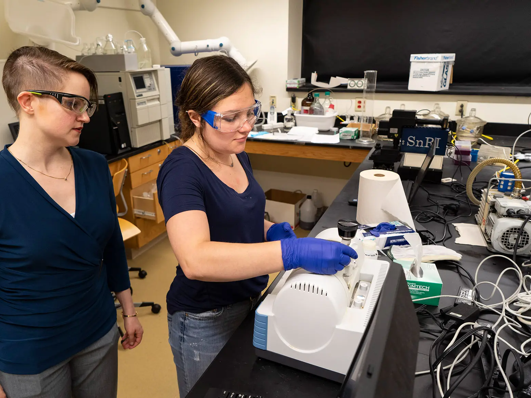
Query: What's the real length of the safety glasses near (70, 101), longest dimension? A rough figure will do.
Result: Around 17 cm
Query: For a 30 cm opening, is the paper towel roll narrow enough?
Result: Yes
